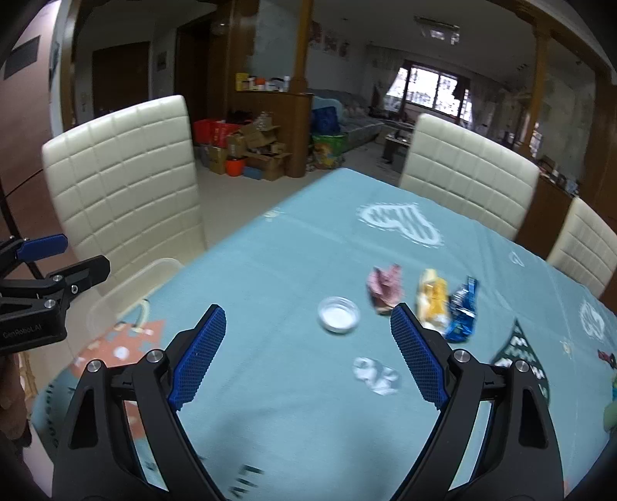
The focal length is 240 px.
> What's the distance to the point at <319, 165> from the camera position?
The point at <319, 165> sits about 2511 millimetres away.
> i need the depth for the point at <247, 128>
Around 1983 millimetres.
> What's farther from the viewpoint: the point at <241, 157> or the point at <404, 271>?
the point at <241, 157>
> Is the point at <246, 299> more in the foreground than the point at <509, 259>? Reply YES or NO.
YES
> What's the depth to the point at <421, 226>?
Roughly 409 millimetres.
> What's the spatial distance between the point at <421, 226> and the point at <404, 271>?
Roughly 145 millimetres.
